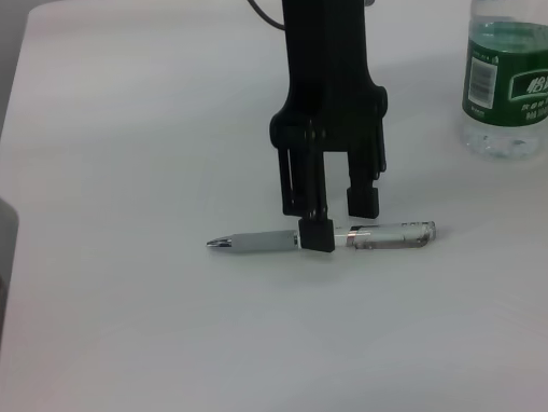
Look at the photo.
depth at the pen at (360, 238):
38.8 centimeters
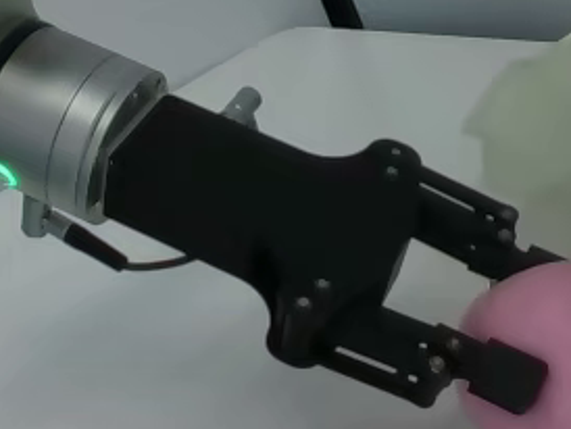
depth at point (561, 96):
54.7 centimeters
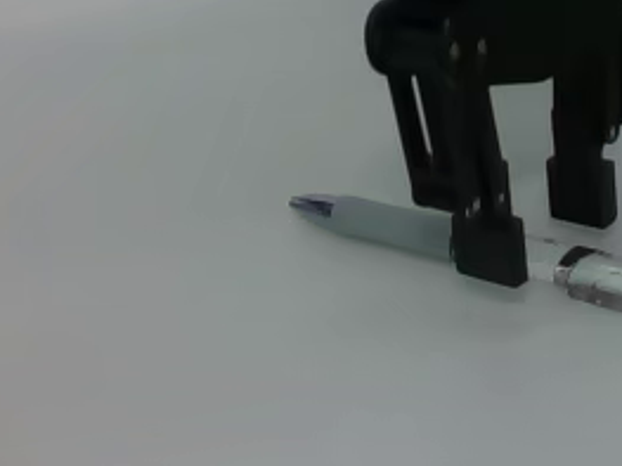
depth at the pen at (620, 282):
37.7 centimeters
